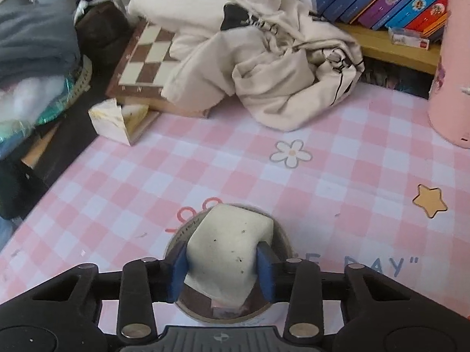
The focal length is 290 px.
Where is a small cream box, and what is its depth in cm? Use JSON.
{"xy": [114, 121], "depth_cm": 32.0}
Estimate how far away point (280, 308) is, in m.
0.18
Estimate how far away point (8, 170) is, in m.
0.35
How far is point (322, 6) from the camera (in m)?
0.35
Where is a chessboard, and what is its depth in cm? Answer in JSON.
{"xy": [149, 60], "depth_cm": 33.4}
